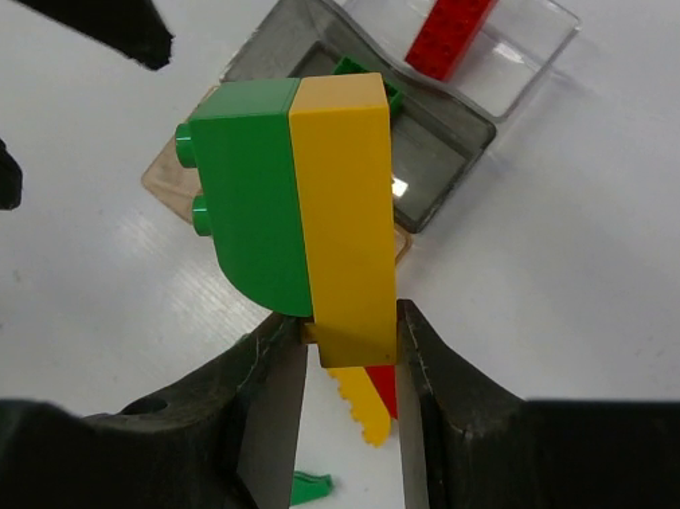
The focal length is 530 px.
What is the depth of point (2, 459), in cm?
3.2
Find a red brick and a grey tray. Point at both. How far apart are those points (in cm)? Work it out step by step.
Red brick: at (452, 26), depth ≈ 33.8 cm
Grey tray: at (446, 160), depth ≈ 37.4 cm
Gap in the image plane ≈ 8.1 cm
Depth gap = 37.4 − 33.8 = 3.6 cm
Total distance = √(gap in the image plane² + depth gap²) = √(8.1² + 3.6²) = 8.9 cm
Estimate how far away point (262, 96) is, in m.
0.111
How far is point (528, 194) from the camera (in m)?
0.367
